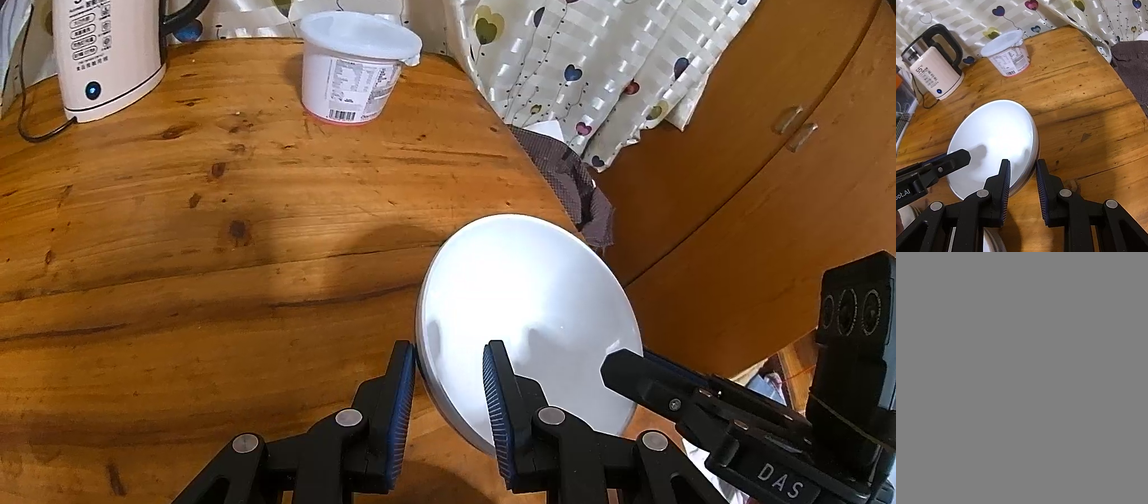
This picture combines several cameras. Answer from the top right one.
- Nearer to camera: the white shallow bowl near column 994, row 134, or the lidded white tub near column 1009, row 55?
(A) the white shallow bowl (B) the lidded white tub
- (A) the white shallow bowl
- What's the as-the-crow-flies distance from the white electric kettle near column 937, row 71 to the lidded white tub near column 1009, row 55?
(A) 10.8 inches (B) 17.2 inches (C) 6.8 inches
- (A) 10.8 inches
- What is the distance between the point at column 967, row 206 and the white shallow bowl near column 994, row 134, measured point to point?
(A) 2.8 inches (B) 7.8 inches (C) 1.7 inches (D) 4.7 inches
- (D) 4.7 inches
- Is distance camera to the white electric kettle near column 937, row 71 smaller than 40 inches?
(A) No (B) Yes
- (B) Yes
- what is distance of the point at column 1119, row 158 to the camera
(A) 3.8 inches (B) 6.7 inches (C) 2.2 inches (D) 11.7 inches
- (B) 6.7 inches
- distance from camera to the point at column 943, row 53?
(A) 17.0 inches (B) 11.0 inches (C) 7.1 inches
- (A) 17.0 inches
- What depth would a depth sensor at the camera report for the point at column 967, row 206?
(A) 2.6 inches (B) 5.7 inches
- (A) 2.6 inches
- Is the camera closer to the point at column 1052, row 75 than to the point at column 1135, row 154?
(A) No (B) Yes
- (A) No
